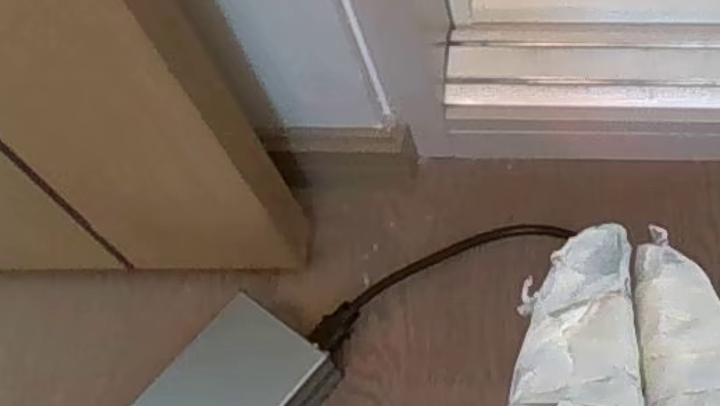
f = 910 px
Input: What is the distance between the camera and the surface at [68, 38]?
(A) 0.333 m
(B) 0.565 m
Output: B
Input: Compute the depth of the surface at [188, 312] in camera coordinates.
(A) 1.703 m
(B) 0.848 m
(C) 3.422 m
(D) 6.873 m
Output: B
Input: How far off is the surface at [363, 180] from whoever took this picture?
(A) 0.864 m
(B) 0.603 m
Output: A
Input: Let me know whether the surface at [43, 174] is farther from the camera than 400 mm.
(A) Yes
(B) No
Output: A
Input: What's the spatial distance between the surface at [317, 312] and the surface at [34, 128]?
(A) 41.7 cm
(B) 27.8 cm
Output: B
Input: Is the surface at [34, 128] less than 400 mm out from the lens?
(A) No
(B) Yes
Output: A
